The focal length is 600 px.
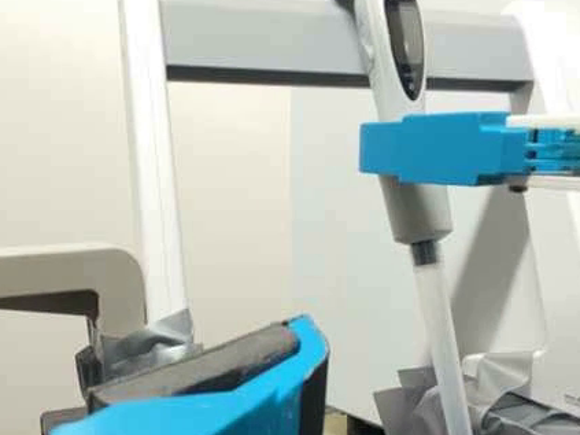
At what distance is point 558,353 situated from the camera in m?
0.41

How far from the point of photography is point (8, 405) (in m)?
0.76

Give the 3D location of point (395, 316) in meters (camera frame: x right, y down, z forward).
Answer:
(0.097, 0.092, 0.563)

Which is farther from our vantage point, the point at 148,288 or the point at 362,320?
the point at 362,320

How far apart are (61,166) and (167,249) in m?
0.54

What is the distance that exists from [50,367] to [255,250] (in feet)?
1.09

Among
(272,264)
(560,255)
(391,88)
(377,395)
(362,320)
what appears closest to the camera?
(391,88)

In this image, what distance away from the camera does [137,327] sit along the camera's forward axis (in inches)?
11.02

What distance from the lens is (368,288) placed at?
0.59 metres

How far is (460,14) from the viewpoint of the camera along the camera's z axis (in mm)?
418

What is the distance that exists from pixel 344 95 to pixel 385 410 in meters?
0.30

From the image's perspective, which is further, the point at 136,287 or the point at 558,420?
the point at 558,420

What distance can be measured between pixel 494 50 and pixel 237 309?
1.843ft

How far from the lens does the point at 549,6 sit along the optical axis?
18.06 inches

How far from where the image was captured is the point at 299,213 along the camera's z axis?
2.175 feet

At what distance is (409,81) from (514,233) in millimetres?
190

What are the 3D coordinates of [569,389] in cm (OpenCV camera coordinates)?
(17.8, 11.1, 40.0)

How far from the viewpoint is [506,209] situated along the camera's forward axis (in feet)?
1.58

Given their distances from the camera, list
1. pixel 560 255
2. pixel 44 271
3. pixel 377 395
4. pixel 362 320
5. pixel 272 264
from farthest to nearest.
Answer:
pixel 272 264
pixel 362 320
pixel 377 395
pixel 560 255
pixel 44 271

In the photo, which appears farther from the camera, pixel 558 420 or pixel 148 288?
pixel 558 420

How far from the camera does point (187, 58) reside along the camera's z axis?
0.34 meters

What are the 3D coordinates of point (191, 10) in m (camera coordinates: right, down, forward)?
(-0.056, -0.116, 0.341)

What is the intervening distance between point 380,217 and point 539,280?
0.18 meters
